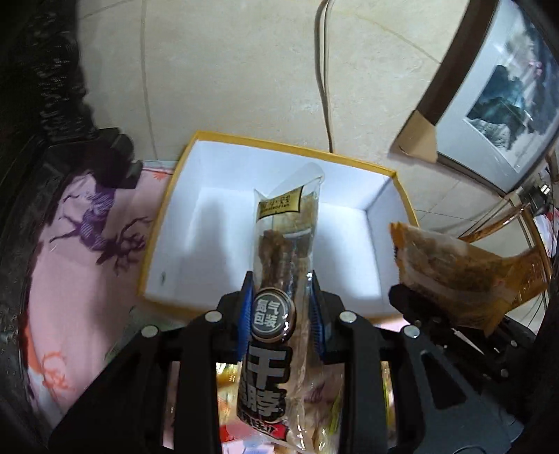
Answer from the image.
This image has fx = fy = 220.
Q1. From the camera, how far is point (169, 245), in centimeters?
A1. The camera is 22.5 centimeters from point (169, 245).

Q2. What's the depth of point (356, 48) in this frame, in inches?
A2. Roughly 8.8 inches from the viewpoint.

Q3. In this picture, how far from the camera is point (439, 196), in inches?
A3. Approximately 21.0 inches.

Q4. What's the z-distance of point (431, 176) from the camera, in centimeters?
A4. I'd estimate 46.0 centimeters.

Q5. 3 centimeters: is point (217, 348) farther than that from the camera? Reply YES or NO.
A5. YES

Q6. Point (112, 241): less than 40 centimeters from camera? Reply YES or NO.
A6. YES

